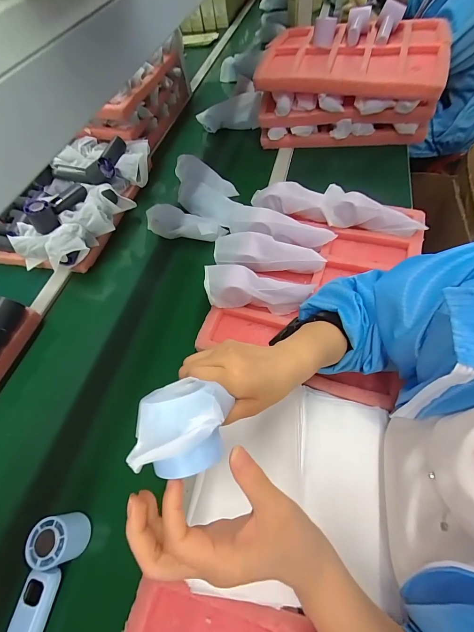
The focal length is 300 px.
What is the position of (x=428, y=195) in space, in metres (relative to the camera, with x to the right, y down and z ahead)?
(0.702, -0.442, 1.087)

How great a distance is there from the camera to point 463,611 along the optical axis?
198 mm

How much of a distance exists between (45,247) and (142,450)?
2.045ft

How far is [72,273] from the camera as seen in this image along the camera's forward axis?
0.693m

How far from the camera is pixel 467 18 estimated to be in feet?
2.907

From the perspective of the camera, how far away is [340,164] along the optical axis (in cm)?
85.5

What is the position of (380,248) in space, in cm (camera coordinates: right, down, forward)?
(28.9, -13.5, 59.7)

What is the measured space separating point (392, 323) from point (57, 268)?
0.668 meters

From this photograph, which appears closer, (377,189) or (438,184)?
(377,189)

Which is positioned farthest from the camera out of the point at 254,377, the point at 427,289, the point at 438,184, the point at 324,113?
the point at 438,184

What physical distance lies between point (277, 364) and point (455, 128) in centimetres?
136.4

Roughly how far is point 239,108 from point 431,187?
2.454 ft

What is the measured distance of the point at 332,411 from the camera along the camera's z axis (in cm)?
42.6

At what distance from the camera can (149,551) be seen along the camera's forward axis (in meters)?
0.211

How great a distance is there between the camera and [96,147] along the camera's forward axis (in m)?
0.856

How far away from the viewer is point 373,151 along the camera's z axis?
0.836 metres

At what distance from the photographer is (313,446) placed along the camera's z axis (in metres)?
0.400

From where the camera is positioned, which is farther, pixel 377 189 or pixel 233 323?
pixel 377 189

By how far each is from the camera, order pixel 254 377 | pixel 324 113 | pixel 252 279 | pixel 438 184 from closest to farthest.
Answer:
pixel 254 377 → pixel 252 279 → pixel 324 113 → pixel 438 184

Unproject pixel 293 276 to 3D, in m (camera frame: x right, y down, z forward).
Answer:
(0.111, -0.076, 0.579)

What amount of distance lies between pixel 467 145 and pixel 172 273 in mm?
1301

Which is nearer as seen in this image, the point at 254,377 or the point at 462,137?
the point at 254,377

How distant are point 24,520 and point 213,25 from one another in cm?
222.5
